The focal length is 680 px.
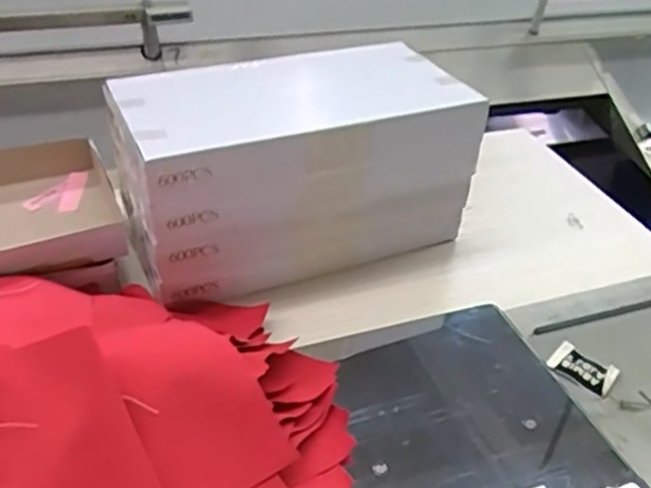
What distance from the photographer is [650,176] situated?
1.238 m

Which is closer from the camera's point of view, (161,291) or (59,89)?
(161,291)

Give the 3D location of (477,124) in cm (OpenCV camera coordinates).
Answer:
(13.9, -11.0, 61.8)

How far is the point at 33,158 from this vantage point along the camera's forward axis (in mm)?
672

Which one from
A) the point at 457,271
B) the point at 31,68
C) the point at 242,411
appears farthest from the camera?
the point at 31,68

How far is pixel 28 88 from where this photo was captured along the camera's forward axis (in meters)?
1.039

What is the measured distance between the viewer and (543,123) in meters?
2.261

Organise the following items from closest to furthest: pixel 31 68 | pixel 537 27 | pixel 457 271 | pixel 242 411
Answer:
1. pixel 242 411
2. pixel 457 271
3. pixel 31 68
4. pixel 537 27

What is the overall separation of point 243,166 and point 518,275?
0.308 meters

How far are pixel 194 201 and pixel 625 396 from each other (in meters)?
0.370

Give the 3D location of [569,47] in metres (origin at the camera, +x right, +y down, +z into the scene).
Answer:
(0.487, -0.392, 1.353)

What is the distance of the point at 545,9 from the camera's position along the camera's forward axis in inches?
51.83

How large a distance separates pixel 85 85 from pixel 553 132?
169.3 centimetres

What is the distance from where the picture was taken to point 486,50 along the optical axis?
1.338 meters

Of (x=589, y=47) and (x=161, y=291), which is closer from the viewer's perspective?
(x=161, y=291)

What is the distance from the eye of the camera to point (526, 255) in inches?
27.29

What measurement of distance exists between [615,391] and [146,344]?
0.359m

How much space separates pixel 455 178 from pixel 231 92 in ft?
0.755

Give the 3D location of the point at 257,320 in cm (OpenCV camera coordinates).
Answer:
(-5.7, 6.5, 57.2)

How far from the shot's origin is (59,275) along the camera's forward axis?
22.57 inches

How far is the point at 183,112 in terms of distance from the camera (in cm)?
62.3

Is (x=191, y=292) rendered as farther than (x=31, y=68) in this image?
No

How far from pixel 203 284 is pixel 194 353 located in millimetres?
150
